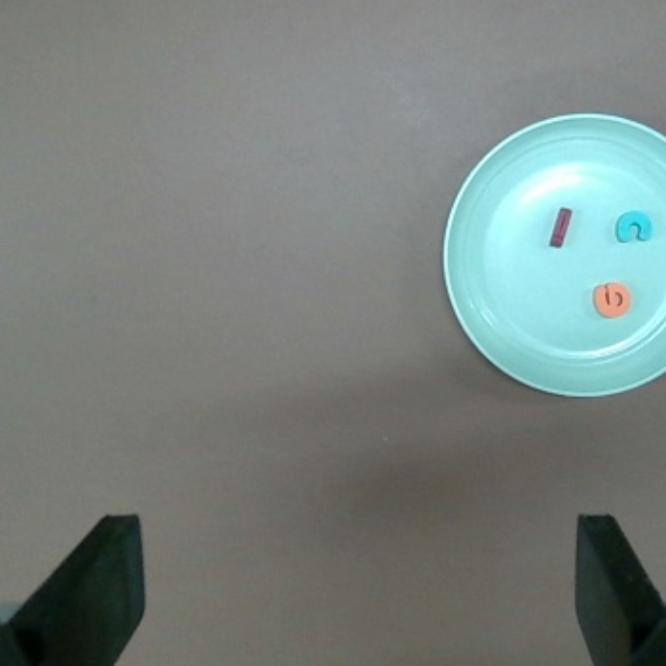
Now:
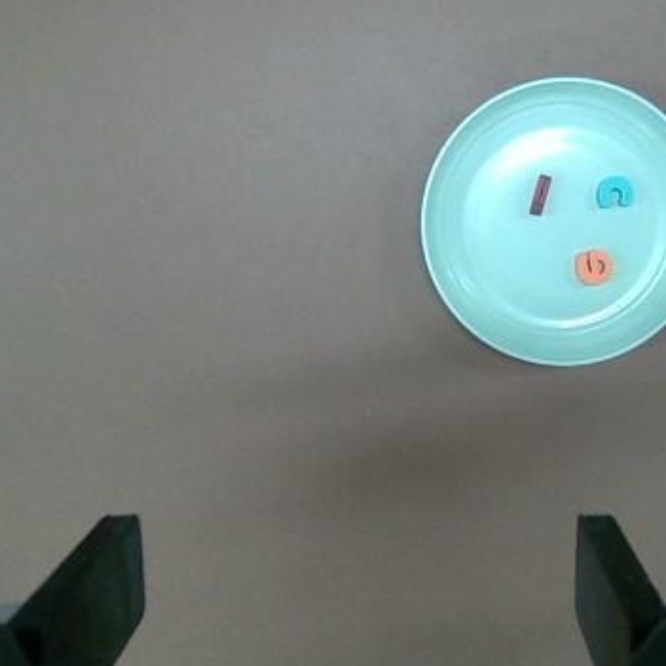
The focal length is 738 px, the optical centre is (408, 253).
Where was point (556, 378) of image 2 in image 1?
[573, 409]
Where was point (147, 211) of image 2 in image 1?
[173, 234]
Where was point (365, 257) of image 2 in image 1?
[386, 284]
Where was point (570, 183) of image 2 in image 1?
[590, 216]
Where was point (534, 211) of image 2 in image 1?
[554, 243]
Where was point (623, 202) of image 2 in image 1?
[641, 236]
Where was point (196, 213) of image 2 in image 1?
[221, 237]
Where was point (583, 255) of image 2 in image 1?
[601, 287]
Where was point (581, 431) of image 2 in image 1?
[596, 462]
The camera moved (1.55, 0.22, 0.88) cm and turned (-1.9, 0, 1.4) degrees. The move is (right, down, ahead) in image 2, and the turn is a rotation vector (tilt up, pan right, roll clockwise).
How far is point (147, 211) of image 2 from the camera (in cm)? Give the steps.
In image 1: (173, 234)
Lens distortion: small
Without the rotation = (173, 234) rotated by (1.9, 0, -1.4) degrees = (172, 215)
Parallax in x = 172 - 147 = 25 px
Pixels from centre = 172 - 408 = -236 px
Depth = (focal length · move right - pixels from centre · move ahead) / parallax = (738 · 1.55 - (-236) · 0.88) / 25 = (1143.9 - (-207.68)) / 25 = 1351.58 / 25 = 54.1 cm
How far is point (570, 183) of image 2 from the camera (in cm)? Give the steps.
In image 1: (590, 216)
Lens distortion: small
Without the rotation = (590, 216) rotated by (1.9, 0, -1.4) degrees = (589, 187)
Parallax in x = 589 - 570 = 19 px
Pixels from centre = 589 - 408 = 181 px
Depth = (focal length · move right - pixels from centre · move ahead) / parallax = (738 · 1.55 - 181 · 0.88) / 19 = (1143.9 - 159.28) / 19 = 984.62 / 19 = 51.8 cm
